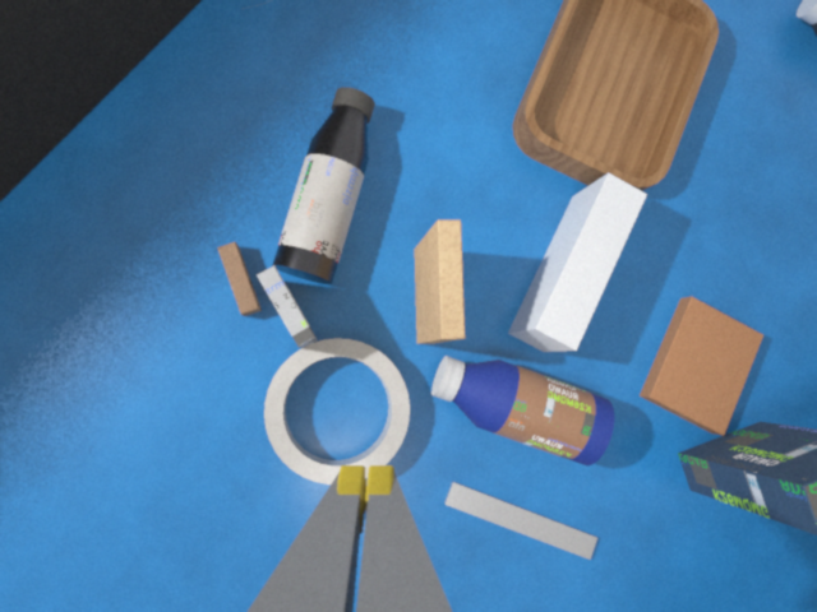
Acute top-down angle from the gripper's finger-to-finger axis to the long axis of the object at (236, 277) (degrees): 70
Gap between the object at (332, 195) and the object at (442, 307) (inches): 2.1
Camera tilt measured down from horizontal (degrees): 80
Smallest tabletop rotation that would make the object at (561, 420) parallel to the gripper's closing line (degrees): 19
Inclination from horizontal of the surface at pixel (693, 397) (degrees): 0
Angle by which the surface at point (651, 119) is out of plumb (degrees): 90
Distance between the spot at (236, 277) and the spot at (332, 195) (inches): 3.5
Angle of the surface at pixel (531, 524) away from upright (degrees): 90
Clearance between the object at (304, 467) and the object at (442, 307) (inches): 1.0
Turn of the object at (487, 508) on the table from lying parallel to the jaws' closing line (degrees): 22
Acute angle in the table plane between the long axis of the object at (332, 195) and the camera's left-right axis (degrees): 75
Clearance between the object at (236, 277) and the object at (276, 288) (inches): 0.4
